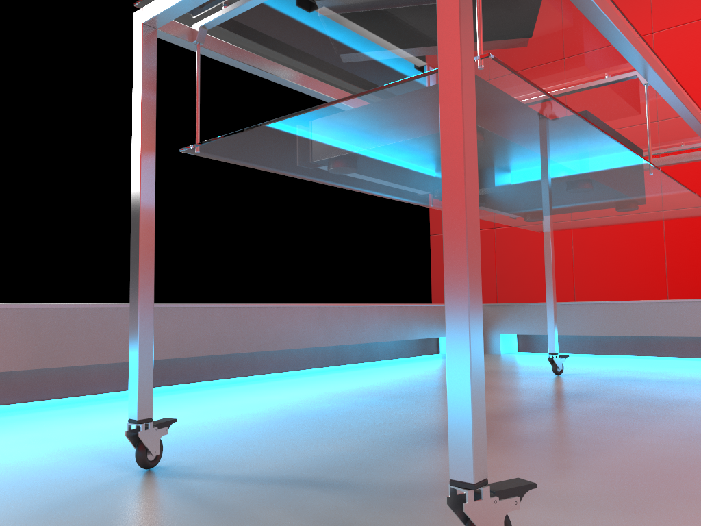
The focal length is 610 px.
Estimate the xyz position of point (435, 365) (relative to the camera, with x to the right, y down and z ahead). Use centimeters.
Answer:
(35, 42, 247)

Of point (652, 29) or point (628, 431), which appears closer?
point (628, 431)

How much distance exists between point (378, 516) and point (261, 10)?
0.74 meters

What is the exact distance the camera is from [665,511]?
0.66 m

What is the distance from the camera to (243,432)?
1.14 m

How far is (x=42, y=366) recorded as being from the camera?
143 cm

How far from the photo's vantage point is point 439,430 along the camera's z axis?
113 cm

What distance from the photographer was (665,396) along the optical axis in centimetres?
151

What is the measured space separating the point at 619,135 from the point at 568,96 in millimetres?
211

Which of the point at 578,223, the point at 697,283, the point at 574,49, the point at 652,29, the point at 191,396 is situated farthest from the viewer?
the point at 652,29

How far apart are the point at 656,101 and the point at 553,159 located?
1.72ft

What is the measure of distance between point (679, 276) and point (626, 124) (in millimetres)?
2047

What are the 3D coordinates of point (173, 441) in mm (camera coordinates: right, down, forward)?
(-311, 313, 1067)

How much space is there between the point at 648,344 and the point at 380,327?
1286mm

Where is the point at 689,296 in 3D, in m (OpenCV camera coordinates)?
(1.79, 0.18, 3.21)

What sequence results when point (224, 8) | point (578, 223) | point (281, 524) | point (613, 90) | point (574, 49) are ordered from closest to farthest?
point (281, 524), point (224, 8), point (574, 49), point (613, 90), point (578, 223)

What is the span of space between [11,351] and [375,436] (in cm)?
87

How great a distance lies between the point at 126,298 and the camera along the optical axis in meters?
2.47

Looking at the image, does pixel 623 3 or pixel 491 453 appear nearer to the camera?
pixel 491 453

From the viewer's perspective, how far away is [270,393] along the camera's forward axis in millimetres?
1685

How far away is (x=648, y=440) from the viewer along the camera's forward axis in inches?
40.2

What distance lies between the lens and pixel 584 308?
9.09 ft
